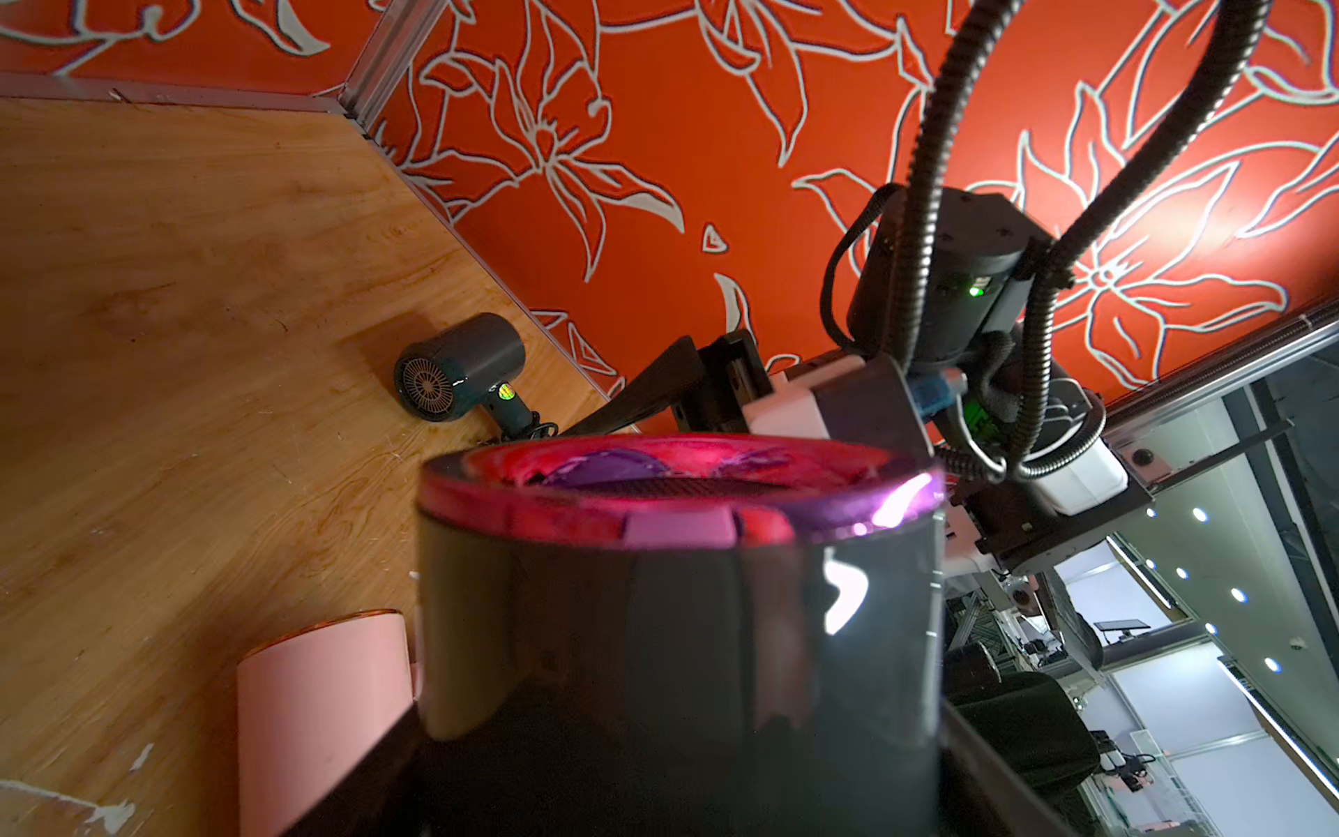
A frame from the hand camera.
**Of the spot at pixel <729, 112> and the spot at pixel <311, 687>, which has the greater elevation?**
the spot at pixel <729, 112>

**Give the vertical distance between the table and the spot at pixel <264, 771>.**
2.0 inches

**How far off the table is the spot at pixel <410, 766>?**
11.2 inches

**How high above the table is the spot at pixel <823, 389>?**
13.5 inches

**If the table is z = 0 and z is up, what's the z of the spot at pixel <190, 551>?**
0.0 inches

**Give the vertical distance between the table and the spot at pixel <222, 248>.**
0.0 inches

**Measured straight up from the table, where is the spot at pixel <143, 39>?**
1.0 inches

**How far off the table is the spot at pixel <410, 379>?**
1.1 inches

